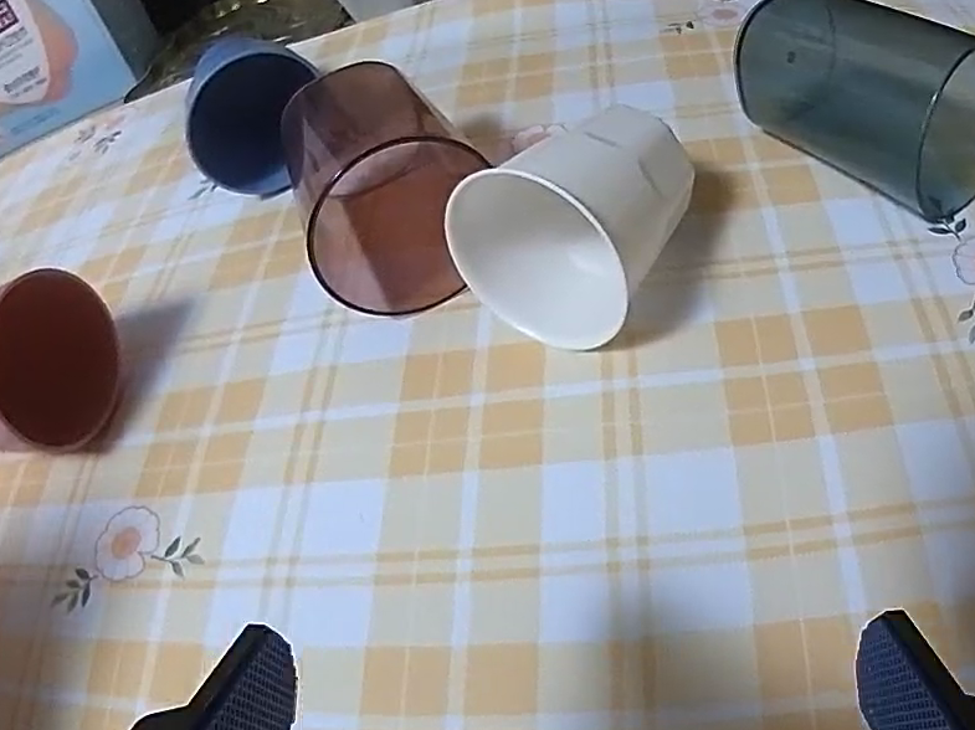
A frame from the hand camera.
- Calling sorted(objects, key=lambda o: o.y) on pixel coordinates with y pointing down, which is first, the white cup seen at (557, 232) or the red cup seen at (25, 373)?
- the white cup
- Claim one: the white cup seen at (557, 232) sits left of the red cup seen at (25, 373). Claim two: the white cup seen at (557, 232) sits right of the red cup seen at (25, 373). Which claim is true, the second claim or the first claim?
- the second claim
- In the camera image, which way should you move to go from the white cup seen at (557, 232) toward the red cup seen at (25, 373), left or right?
- left
